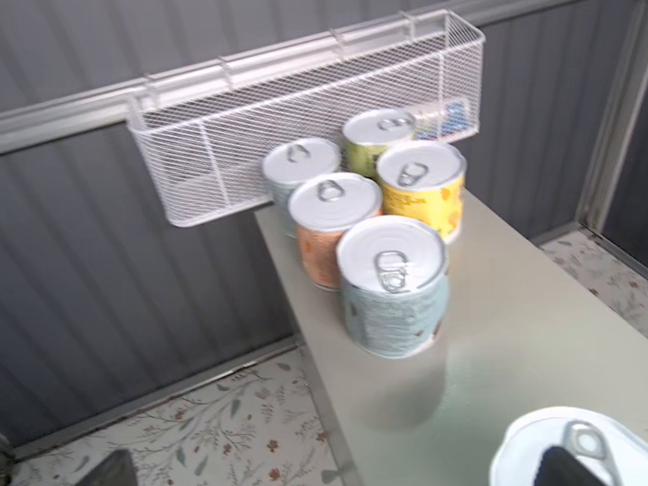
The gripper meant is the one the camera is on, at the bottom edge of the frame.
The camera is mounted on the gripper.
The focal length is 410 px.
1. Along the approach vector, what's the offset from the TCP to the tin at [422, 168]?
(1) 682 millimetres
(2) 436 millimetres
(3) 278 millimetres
3
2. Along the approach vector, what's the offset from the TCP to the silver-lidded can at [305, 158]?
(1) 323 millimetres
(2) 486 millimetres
1
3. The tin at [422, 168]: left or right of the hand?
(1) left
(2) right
2
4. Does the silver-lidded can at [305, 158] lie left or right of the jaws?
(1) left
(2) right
1
